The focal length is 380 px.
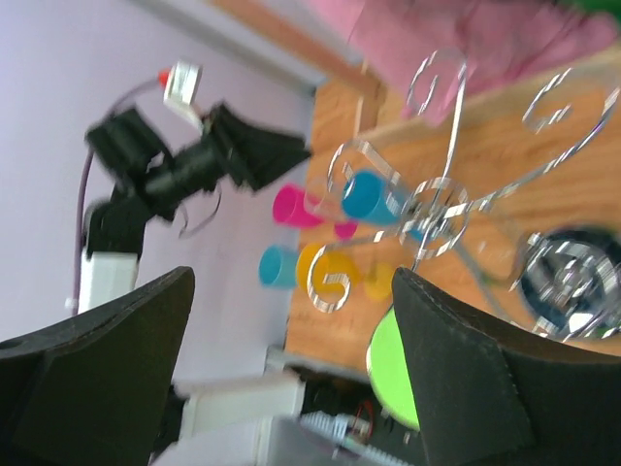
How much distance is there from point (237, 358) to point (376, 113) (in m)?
0.65

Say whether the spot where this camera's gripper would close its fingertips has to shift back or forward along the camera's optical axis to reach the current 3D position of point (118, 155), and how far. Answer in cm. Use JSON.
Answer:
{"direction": "forward", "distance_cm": 27.4}

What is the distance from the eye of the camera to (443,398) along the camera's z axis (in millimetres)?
97

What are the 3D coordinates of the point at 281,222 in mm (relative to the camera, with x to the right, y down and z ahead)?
(-49, -15, 728)

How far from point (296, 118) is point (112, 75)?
0.48 m

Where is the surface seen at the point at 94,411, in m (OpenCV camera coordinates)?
(-0.047, 0.040, 0.082)

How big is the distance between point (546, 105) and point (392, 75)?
0.27 m

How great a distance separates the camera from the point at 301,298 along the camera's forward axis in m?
0.90

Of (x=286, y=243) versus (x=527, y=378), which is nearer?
(x=527, y=378)

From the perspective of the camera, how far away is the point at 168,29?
86.7 centimetres

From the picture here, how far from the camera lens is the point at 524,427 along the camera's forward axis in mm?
62

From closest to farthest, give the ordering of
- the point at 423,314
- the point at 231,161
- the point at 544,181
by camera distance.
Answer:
the point at 423,314 → the point at 231,161 → the point at 544,181

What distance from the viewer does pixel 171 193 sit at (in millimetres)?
448

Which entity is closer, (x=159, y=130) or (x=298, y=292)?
(x=159, y=130)

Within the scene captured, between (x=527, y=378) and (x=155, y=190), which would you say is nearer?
(x=527, y=378)

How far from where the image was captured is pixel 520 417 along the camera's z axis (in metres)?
0.06

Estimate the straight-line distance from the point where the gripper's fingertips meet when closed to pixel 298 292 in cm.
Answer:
77.8

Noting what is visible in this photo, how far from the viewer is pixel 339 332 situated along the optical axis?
0.78 metres

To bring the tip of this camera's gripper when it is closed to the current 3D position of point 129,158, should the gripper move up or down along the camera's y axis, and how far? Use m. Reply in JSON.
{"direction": "up", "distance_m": 0.101}

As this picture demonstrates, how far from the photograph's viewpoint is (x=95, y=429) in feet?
0.27

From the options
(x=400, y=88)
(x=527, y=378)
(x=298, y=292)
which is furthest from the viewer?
(x=298, y=292)

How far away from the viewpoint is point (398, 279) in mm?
145

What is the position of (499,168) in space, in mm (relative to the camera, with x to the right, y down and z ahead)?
(296, -96, 580)

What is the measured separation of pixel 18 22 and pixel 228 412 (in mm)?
783

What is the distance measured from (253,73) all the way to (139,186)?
26.59 inches

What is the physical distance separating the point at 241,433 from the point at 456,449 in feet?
3.02

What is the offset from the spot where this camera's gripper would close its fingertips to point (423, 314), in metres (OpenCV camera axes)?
(0.041, 0.006, -0.036)
